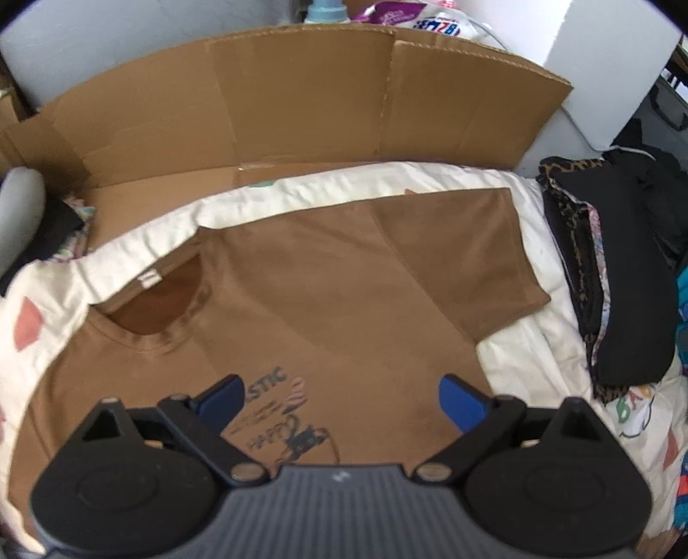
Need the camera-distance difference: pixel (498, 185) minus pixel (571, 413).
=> 33.3 cm
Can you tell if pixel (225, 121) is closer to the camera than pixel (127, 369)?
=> Nope
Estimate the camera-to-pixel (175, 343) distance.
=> 32.5 cm
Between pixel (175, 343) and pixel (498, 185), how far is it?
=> 47.7 cm
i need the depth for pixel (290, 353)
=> 32.8 cm
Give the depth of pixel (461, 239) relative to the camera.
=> 38.0 cm
